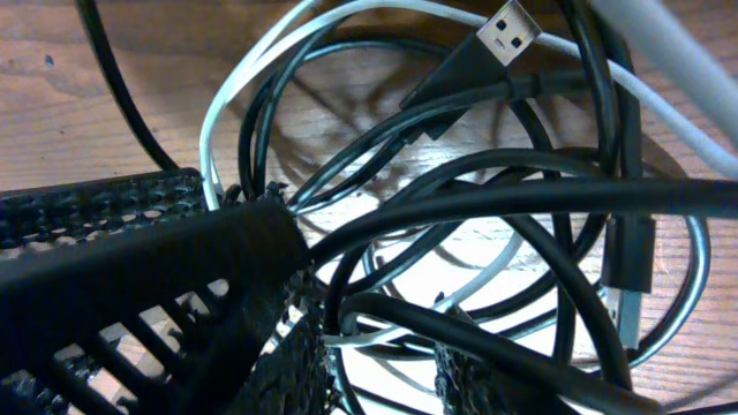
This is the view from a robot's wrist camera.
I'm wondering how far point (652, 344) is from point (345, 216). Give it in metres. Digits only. 0.121
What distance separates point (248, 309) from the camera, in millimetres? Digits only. 69
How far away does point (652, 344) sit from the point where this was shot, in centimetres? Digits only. 13.3
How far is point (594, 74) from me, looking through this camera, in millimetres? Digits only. 95
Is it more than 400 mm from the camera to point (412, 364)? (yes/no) no
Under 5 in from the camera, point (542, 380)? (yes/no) yes
